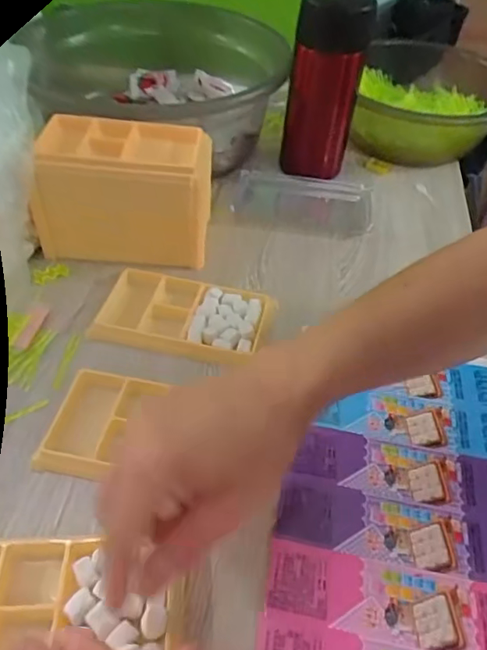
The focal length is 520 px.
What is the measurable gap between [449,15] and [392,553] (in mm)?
779

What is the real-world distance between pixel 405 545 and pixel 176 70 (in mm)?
635

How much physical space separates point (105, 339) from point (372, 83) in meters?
0.46

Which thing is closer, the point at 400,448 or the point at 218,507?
the point at 218,507

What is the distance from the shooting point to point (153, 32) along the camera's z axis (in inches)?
26.82

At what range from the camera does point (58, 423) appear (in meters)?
0.34

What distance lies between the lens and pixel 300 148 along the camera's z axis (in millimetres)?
589

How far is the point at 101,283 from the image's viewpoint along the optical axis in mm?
447

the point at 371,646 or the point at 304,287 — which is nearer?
the point at 371,646

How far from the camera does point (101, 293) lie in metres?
0.44

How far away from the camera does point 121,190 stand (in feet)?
1.35

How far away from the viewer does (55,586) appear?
281 mm

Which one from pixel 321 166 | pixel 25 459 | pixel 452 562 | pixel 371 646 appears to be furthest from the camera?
pixel 321 166

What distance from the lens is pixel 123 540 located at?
23.5 centimetres

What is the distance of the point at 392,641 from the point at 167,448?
15.9 centimetres

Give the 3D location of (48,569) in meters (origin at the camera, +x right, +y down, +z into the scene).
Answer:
(-0.107, 0.134, 0.285)

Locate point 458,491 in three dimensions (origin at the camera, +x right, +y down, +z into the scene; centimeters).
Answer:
(13.7, 10.5, 32.8)

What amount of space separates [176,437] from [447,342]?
0.568 feet

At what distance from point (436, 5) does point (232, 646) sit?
850mm

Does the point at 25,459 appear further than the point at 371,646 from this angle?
Yes

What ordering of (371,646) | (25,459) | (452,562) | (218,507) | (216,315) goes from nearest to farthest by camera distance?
(218,507), (371,646), (452,562), (25,459), (216,315)

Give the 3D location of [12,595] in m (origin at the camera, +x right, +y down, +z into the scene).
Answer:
(-0.123, 0.144, 0.275)

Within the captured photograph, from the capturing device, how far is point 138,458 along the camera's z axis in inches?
9.43
